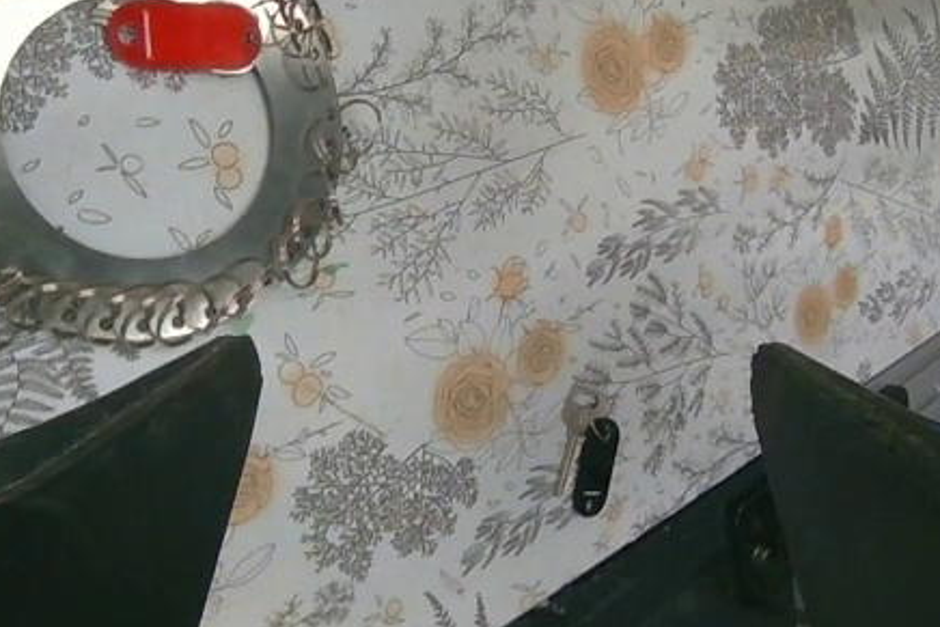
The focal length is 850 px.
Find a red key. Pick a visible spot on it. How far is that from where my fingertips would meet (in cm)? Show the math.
Where the fingertips would meet: at (501, 360), depth: about 14.9 cm
Red key: at (149, 33), depth: about 27.4 cm
Forward = object depth - fingertip depth = 27.4 - 14.9 = 12.5 cm
Right of the fingertips: about -11.6 cm
Down from the fingertips: about -9.1 cm
Distance = sqrt(forward^2 + right^2 + down^2) = sqrt(12.5^2 + (-11.6)^2 + (-9.1)^2) = 19.3 cm
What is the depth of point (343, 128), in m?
0.322
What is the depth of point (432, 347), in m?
0.352
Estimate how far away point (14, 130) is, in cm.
25.5
